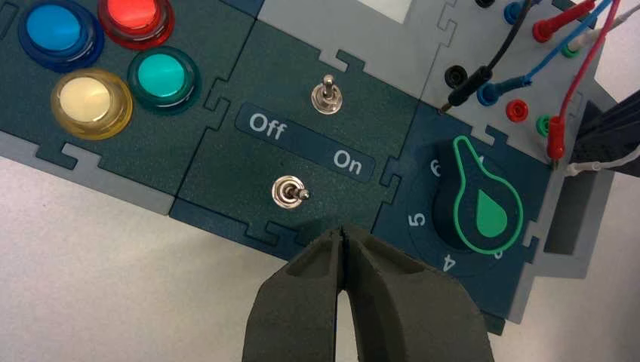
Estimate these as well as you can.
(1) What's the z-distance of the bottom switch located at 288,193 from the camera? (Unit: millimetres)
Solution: The depth is 168 millimetres.
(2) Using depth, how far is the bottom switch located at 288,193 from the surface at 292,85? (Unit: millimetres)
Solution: Looks like 57 millimetres.
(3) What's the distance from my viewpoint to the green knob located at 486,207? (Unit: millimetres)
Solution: 171 millimetres.
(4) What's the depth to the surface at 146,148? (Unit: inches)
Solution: It's roughly 6.2 inches from the lens.
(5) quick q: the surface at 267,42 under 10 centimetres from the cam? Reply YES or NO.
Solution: NO
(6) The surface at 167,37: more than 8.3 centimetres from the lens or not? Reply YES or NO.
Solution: YES
